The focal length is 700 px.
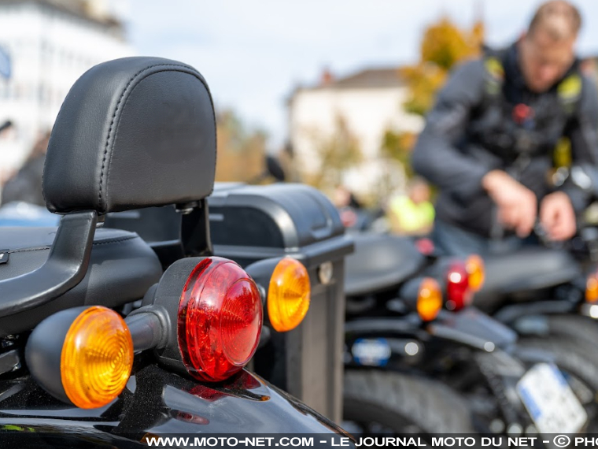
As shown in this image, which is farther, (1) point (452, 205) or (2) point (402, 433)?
(1) point (452, 205)

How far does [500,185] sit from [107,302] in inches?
88.3

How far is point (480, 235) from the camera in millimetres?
3573

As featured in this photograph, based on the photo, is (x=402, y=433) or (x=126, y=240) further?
(x=402, y=433)

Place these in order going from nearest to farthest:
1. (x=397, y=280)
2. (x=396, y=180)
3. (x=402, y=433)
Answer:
(x=402, y=433)
(x=397, y=280)
(x=396, y=180)

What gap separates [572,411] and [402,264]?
2.56 ft

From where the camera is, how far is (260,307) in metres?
1.25

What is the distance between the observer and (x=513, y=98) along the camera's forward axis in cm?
354

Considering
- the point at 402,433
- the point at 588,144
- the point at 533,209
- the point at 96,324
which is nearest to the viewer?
the point at 96,324

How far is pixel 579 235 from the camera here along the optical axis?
3.58 meters

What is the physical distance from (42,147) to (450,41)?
15.7m

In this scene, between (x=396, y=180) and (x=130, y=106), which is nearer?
(x=130, y=106)

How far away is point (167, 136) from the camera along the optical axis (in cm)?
118

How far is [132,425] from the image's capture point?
3.46 feet

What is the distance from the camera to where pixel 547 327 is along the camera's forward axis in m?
3.30

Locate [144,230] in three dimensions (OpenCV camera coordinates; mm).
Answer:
(-430, 16, 1924)

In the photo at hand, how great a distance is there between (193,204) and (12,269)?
14.9 inches

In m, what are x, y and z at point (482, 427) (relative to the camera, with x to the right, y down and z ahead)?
(0.56, 0.62, 2.17)

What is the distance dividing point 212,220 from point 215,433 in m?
0.91

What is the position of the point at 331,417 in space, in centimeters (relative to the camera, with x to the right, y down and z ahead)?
(9, 56, 204)

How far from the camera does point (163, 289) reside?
3.92 ft

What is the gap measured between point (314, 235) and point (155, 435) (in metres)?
0.96

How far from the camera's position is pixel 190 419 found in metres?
1.07
